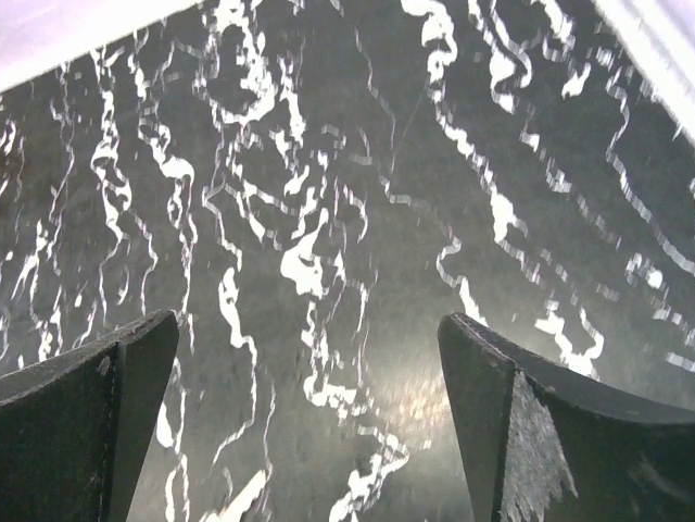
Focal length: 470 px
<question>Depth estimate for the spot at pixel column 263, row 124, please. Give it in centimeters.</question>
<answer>Around 35.4 cm</answer>
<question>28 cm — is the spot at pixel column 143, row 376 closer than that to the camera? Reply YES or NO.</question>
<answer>YES</answer>
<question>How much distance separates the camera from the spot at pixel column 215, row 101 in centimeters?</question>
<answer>Around 37.4 cm</answer>
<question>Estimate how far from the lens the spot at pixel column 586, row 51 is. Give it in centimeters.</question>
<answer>Around 30.8 cm</answer>
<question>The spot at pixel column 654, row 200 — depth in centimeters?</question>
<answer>Around 26.5 cm</answer>
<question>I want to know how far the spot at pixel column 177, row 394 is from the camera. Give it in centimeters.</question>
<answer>Around 29.1 cm</answer>
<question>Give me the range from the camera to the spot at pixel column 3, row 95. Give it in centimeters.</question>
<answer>Around 45.0 cm</answer>
